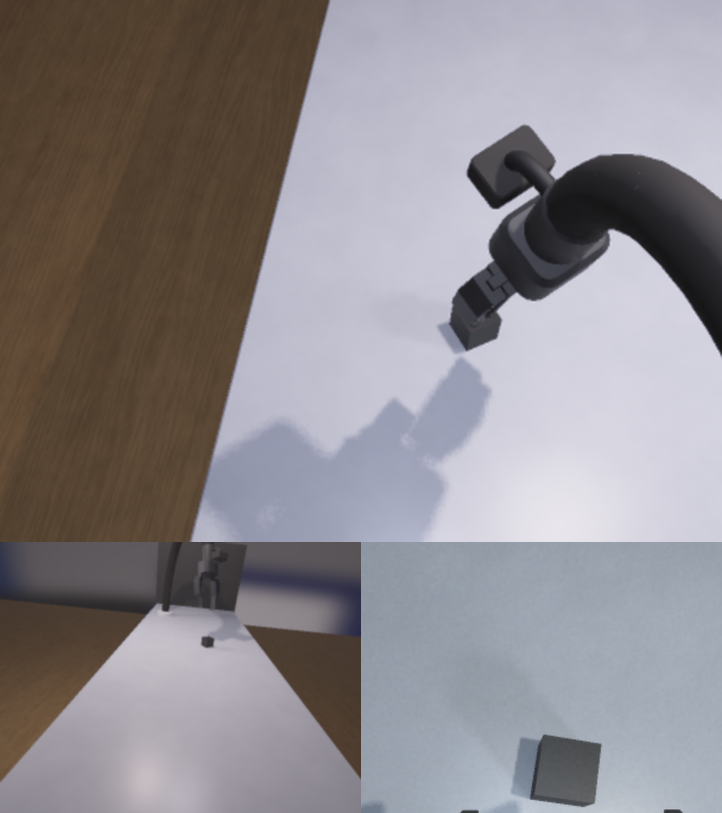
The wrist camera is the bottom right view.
The distance between the lens and point (x=676, y=692) is 31.5 cm.
The distance between the lens and the cube seen at (x=565, y=771) is 25.6 cm.
The distance between the lens and point (x=384, y=588) is 31.8 cm.
The distance between the lens and point (x=379, y=573) is 32.1 cm.
The distance between the lens and point (x=439, y=609) is 31.7 cm.
The distance between the lens and point (x=500, y=755) is 28.9 cm.
The depth of point (x=436, y=805) is 27.6 cm.
